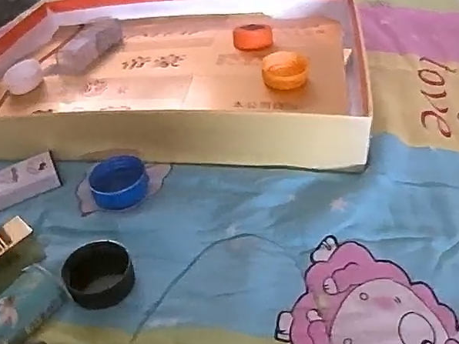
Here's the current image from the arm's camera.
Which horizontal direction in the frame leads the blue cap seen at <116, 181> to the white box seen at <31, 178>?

left

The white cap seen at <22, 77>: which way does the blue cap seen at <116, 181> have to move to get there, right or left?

left

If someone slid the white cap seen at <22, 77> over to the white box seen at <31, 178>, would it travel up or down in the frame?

down

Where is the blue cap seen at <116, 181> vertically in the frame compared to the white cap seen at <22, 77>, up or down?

down

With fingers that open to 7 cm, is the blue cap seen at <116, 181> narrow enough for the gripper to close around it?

yes

